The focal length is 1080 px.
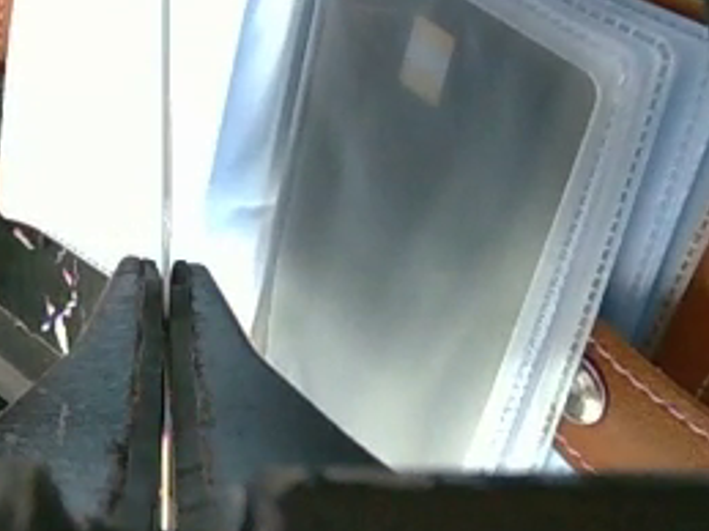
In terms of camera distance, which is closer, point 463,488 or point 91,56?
point 463,488

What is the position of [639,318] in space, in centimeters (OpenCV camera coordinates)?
(3.4, 0.6, 14.1)

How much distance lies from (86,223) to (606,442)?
115 millimetres

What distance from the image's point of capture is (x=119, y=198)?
0.207 meters

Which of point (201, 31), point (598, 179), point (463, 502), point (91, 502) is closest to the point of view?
point (463, 502)

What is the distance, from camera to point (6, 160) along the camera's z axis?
0.707ft

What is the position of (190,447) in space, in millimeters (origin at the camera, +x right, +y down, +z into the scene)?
(-13, 14, 85)

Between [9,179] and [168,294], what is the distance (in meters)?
0.103

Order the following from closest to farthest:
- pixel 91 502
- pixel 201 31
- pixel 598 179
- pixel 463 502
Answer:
pixel 463 502 < pixel 91 502 < pixel 598 179 < pixel 201 31

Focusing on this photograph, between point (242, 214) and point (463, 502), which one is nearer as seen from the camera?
point (463, 502)

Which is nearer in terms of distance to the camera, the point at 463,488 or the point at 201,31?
the point at 463,488

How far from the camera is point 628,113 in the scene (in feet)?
0.411

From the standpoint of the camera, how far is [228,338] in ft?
0.368

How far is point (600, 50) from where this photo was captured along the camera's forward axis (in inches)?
4.88

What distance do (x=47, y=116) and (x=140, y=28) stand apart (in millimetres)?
33

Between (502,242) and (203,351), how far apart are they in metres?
0.049

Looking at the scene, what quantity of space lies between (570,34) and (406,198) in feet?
0.123

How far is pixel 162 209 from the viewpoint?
0.654 ft

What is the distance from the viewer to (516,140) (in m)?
0.136

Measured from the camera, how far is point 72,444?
0.084m

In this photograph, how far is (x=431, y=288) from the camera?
15.3 cm

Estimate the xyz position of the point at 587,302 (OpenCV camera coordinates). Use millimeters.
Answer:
(27, 4, 136)

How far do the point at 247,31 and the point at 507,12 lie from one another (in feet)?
0.180
